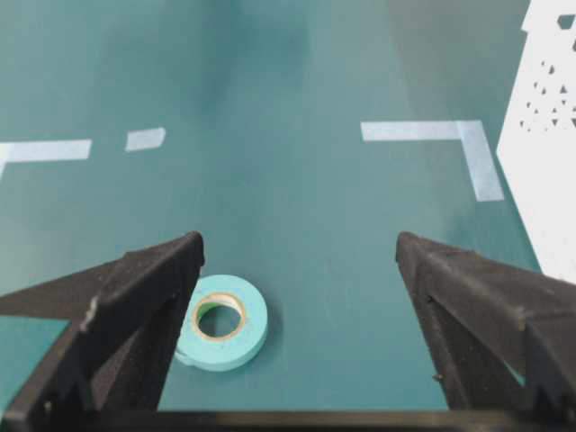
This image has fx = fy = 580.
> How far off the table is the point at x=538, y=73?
It's 9.3 centimetres up.
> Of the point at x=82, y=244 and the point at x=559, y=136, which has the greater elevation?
It's the point at x=559, y=136.
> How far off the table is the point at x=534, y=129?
It's 6.1 centimetres up.
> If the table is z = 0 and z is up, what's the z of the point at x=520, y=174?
It's 2.3 centimetres up.
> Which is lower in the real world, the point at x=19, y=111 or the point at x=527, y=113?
The point at x=19, y=111 is lower.
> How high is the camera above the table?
It's 30.2 centimetres up.
